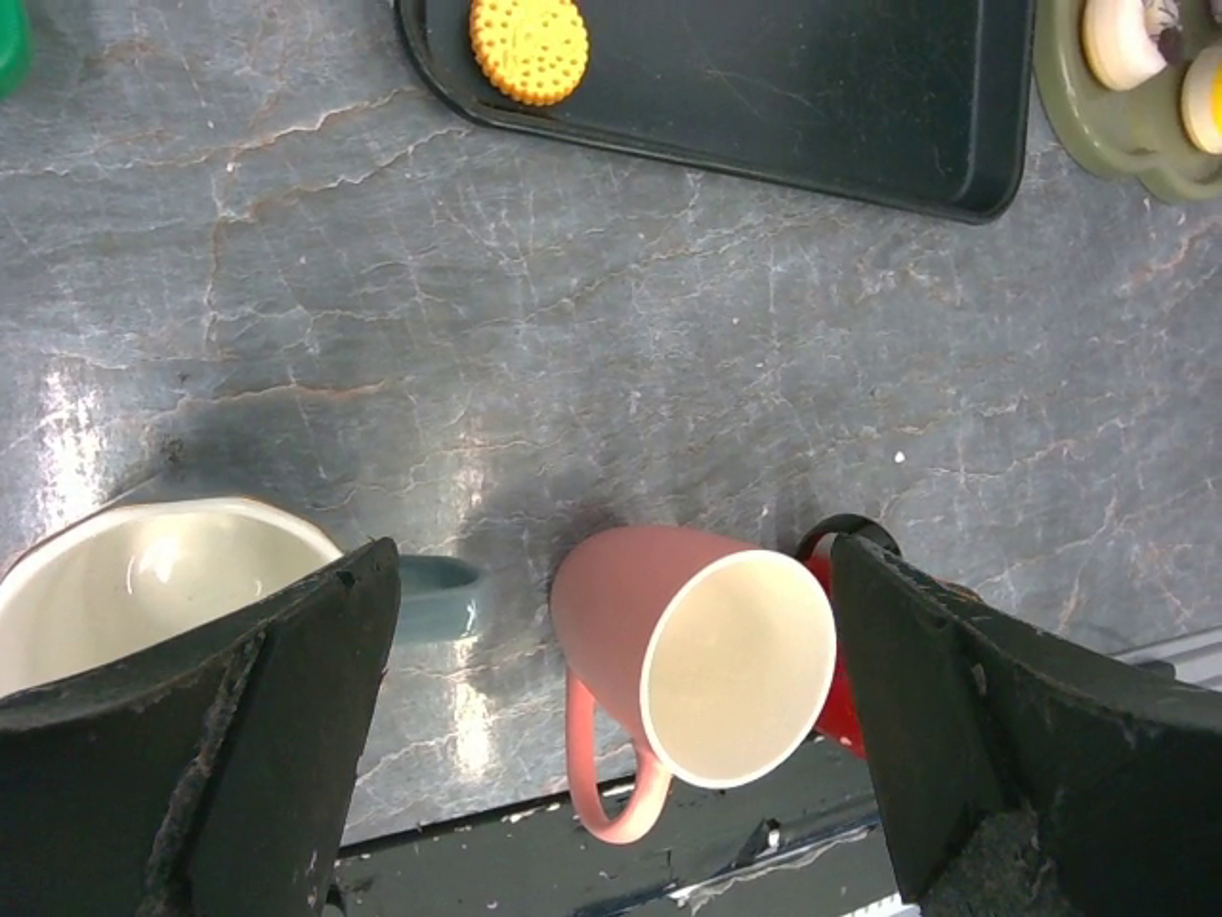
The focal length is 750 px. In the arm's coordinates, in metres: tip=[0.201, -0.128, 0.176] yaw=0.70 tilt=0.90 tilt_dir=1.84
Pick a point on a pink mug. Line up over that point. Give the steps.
Pink mug: pixel (697, 635)
Going straight down, the gripper lands at: (416, 483)
Offset right in the picture ≈ 0.100 m
Offset up in the picture ≈ -0.062 m
Picture right, in the arm's axes = (cos(yaw), sin(yaw)) = (cos(0.70), sin(0.70)) = (0.765, 0.644)
Picture up, in the arm's axes = (-sin(yaw), cos(yaw)) = (-0.644, 0.765)
Move = offset right × picture right + offset up × picture up = 0.100 × (0.765, 0.644) + (-0.062) × (-0.644, 0.765) = (0.116, 0.017) m
Goal = tip + move = (0.201, -0.128) + (0.116, 0.017) = (0.317, -0.111) m
Distance to move = √(0.116² + 0.017²) = 0.117 m
Already lined up (within 0.02 m)? 0.117 ≥ 0.02, so no
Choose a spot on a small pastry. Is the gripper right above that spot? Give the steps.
Small pastry: pixel (531, 46)
Going straight down, the gripper lands at: (416, 483)
Offset right in the picture ≈ 0.044 m
Offset up in the picture ≈ 0.171 m
Picture right, in the arm's axes = (cos(yaw), sin(yaw)) = (cos(0.70), sin(0.70)) = (0.765, 0.644)
Picture up, in the arm's axes = (-sin(yaw), cos(yaw)) = (-0.644, 0.765)
Move = offset right × picture right + offset up × picture up = 0.044 × (0.765, 0.644) + 0.171 × (-0.644, 0.765) = (-0.076, 0.159) m
Goal = tip + move = (0.201, -0.128) + (-0.076, 0.159) = (0.125, 0.031) m
Distance to move = √((-0.076)² + 0.159²) = 0.176 m
Lined up (within 0.02 m)? 0.176 ≥ 0.02, so no
